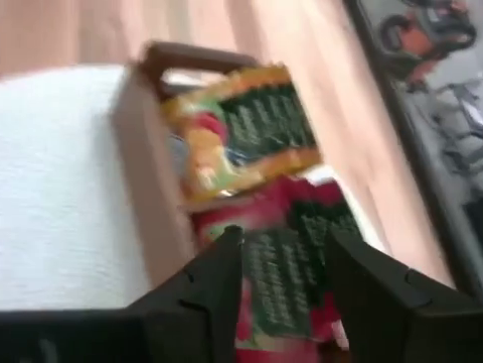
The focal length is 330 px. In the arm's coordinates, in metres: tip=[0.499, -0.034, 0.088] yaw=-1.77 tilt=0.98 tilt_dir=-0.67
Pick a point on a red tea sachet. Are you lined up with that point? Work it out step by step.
Red tea sachet: pixel (277, 277)
Spot straight below the gripper: (173, 281)
Offset right in the image ≈ 0.019 m
Offset up in the image ≈ -0.005 m
Image right, in the arm's axes = (cos(yaw), sin(yaw)) = (cos(-1.77), sin(-1.77)) = (-0.198, -0.980)
Image up, in the arm's axes = (-sin(yaw), cos(yaw)) = (0.980, -0.198)
Move = offset right × image right + offset up × image up = 0.019 × (-0.198, -0.980) + (-0.005) × (0.980, -0.198) = (-0.009, -0.018) m
Goal = tip + move = (0.499, -0.034) + (-0.009, -0.018) = (0.490, -0.052) m
Length of the move = √((-0.009)² + (-0.018)²) = 0.02012 m
Lined up (within 0.02 m)? 0.02012 ≥ 0.02, so no
